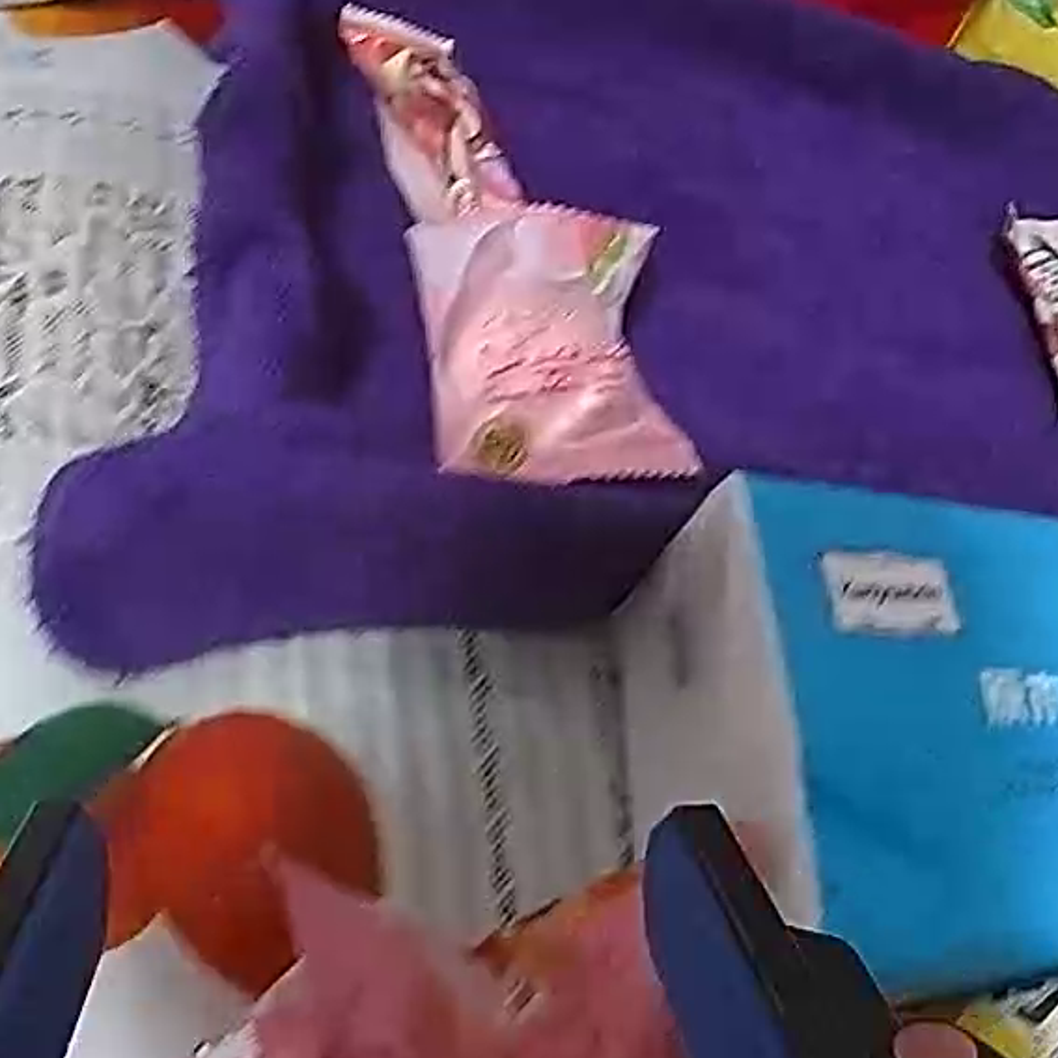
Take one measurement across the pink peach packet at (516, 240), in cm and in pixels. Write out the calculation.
True span ~ 4.5 cm
Opposite edges: (412, 265), (616, 218)
Span in pixels = sqrt((616 - 412)**2 + (265 - 218)**2) = 209 px
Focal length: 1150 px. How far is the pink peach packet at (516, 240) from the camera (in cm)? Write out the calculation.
Depth = focal length * true span / span in pixels = 1150 * 4.5 / 209 = 24.8 cm
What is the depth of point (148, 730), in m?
0.196
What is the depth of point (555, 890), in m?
0.199
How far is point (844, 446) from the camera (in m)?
0.269
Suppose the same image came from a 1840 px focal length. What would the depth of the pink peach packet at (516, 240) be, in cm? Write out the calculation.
Depth = focal length * true span / span in pixels = 1840 * 4.5 / 209 = 39.6 cm
